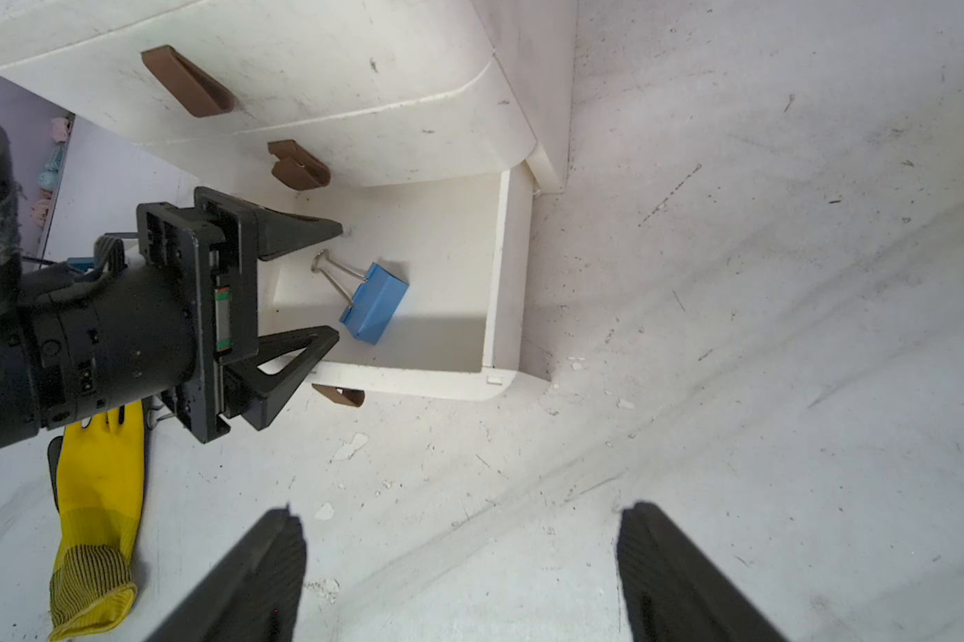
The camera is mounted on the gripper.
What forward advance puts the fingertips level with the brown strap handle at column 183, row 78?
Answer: I'd say 154 mm.
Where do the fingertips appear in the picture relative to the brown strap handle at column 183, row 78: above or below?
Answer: In the picture, the fingertips are below the brown strap handle at column 183, row 78.
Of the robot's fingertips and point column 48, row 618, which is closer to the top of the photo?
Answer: The robot's fingertips are nearer the top of the photo than point column 48, row 618.
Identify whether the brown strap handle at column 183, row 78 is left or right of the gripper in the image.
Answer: I'd say left.
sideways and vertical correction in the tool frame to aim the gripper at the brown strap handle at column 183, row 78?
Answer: It's 121 mm to the left and 65 mm up.
